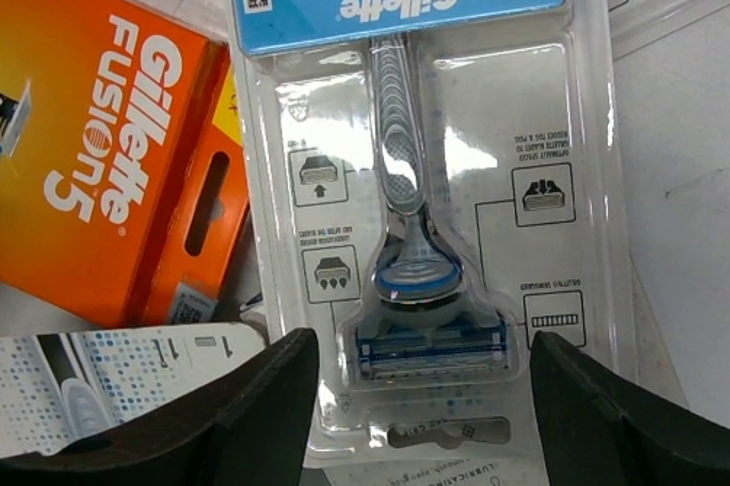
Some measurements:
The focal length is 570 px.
1. left or right to line up w/ the small orange box at (89, 92)? Answer in a sentence.
Measured against the claw, the small orange box at (89, 92) lies left.
2. How far must the arm move sideways so the gripper is aligned with the razor at (429, 328)? Answer in a sentence.
The horizontal offset in the image from the tool tip to the razor at (429, 328) is 4 mm right.
3. How far forward of the tool tip is the small orange box at (89, 92), along the tool axis? Answer in a sentence.
To be level with the small orange box at (89, 92), the gripper must still advance 66 mm.
